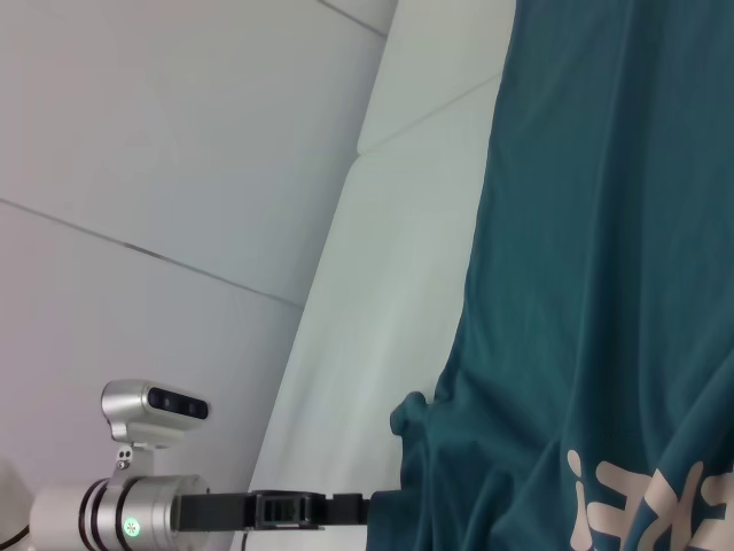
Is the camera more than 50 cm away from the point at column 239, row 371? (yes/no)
Yes
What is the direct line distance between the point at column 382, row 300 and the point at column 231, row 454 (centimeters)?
37.7
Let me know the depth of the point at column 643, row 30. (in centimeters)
44.7
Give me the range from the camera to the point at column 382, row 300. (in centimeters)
69.1
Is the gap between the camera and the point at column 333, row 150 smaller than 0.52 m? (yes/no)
No
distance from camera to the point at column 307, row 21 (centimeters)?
96.4
